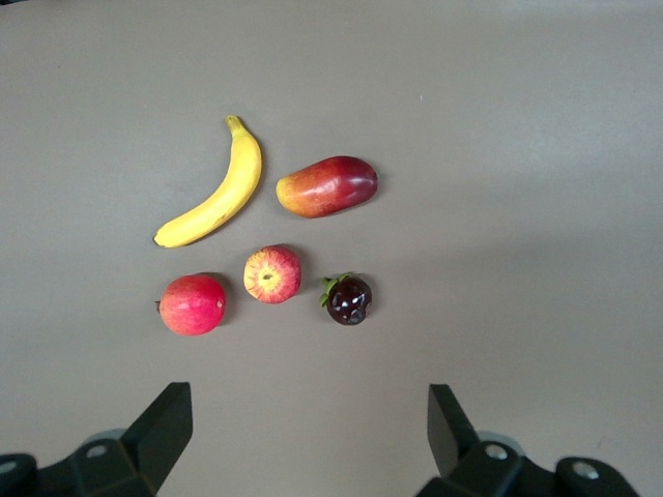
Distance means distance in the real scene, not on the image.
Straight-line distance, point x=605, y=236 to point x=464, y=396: 0.28 metres.
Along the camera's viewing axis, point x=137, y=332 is 0.56 metres out.
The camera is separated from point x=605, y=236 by 0.51 metres.
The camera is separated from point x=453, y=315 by 0.53 metres.
